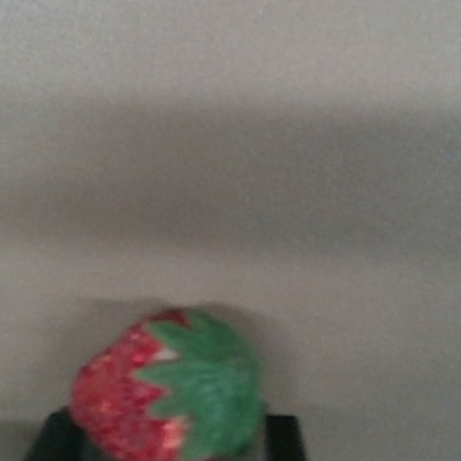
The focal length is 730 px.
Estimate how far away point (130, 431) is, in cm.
13.5
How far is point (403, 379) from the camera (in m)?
0.162
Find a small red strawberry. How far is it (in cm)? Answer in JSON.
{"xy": [165, 400], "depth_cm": 13.5}
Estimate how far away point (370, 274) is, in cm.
15.6
